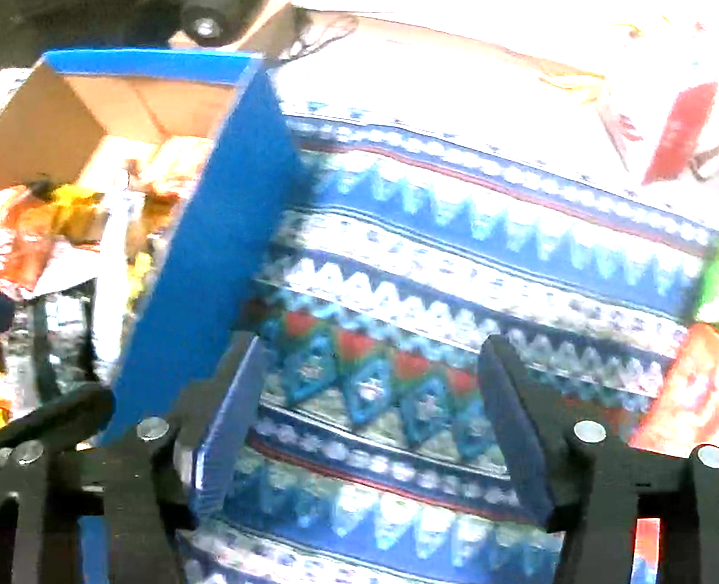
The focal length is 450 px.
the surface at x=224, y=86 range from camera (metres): 0.244
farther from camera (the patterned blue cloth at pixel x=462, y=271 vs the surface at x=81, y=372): patterned blue cloth at pixel x=462, y=271
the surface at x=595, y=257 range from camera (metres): 0.276
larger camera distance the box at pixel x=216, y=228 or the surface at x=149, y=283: box at pixel x=216, y=228
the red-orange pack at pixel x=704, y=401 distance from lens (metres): 0.217
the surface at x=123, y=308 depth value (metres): 0.231
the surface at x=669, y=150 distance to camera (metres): 0.579
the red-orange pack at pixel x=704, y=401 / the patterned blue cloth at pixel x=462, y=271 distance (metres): 0.189
